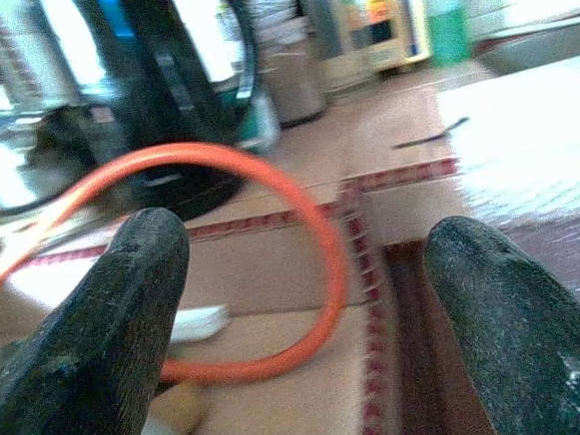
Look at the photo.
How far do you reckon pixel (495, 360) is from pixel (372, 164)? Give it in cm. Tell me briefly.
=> Roughly 35.0 centimeters in a straight line.
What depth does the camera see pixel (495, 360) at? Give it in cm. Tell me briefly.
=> Looks like 7.5 centimeters.
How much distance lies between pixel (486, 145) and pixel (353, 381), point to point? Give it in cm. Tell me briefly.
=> It's about 22.6 centimeters.
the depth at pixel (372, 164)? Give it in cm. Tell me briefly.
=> The camera is 41.2 centimeters from pixel (372, 164).
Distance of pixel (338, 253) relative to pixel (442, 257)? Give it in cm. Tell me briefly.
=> It's about 20.0 centimeters.
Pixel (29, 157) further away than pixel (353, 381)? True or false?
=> true
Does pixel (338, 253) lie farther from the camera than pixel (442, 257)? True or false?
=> true
